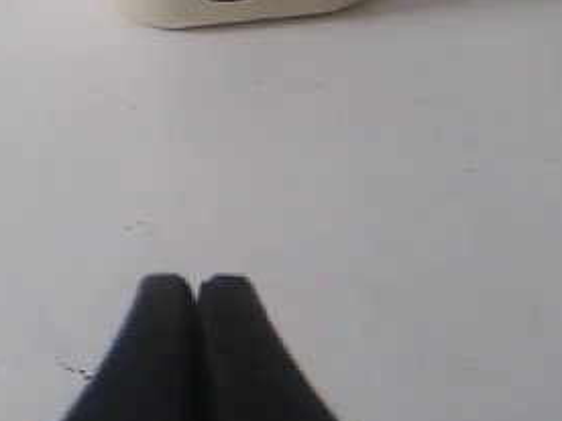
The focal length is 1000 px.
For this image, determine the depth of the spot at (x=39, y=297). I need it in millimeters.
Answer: Depth: 370 mm.
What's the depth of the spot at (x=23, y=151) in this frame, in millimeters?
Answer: 440 mm or so.
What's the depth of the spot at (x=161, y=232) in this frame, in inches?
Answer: It's roughly 15.6 in from the lens.
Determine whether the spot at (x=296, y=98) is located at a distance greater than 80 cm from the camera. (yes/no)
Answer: No.
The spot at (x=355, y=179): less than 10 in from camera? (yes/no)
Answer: No.
